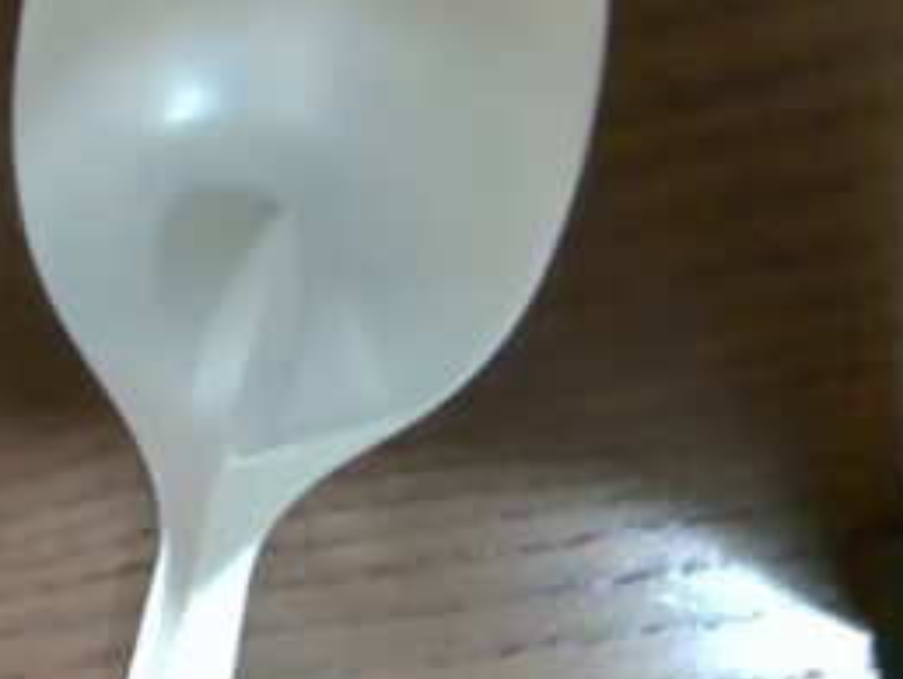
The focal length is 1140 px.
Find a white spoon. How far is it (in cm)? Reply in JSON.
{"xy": [316, 19], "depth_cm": 8.1}
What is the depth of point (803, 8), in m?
0.080
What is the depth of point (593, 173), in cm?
8.5
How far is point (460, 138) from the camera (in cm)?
8.3
